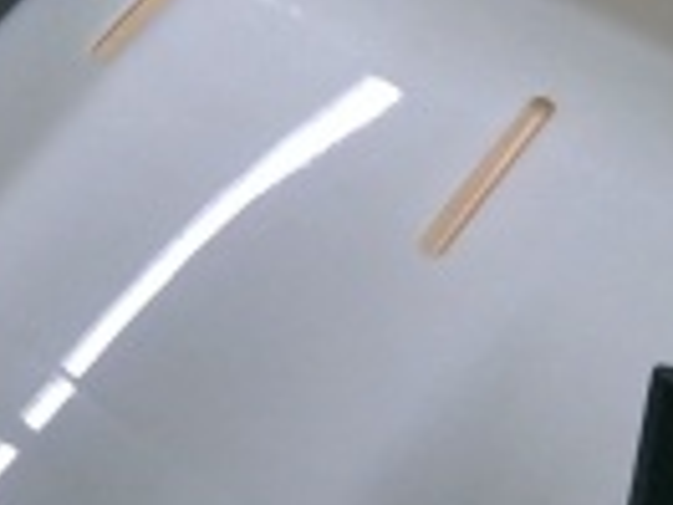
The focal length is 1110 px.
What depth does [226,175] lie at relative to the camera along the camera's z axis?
177mm

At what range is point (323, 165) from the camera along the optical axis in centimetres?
17.9

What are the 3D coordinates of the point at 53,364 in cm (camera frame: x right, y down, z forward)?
(-4.2, 1.6, 15.9)

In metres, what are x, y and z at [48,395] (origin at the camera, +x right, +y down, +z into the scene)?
(-0.042, 0.021, 0.157)

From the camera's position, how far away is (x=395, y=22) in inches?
7.59

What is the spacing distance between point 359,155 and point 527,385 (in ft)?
0.15

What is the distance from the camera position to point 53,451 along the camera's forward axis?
15.3 centimetres

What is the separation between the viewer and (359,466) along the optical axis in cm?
15.6

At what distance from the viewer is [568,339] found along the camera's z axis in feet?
0.55

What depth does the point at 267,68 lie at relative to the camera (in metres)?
0.19

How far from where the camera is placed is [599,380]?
16.5 cm

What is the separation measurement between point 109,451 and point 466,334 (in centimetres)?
5.4

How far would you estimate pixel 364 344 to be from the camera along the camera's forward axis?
165mm

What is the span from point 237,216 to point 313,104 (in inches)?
0.94

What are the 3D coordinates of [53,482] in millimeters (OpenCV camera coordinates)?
(-40, 32, 151)
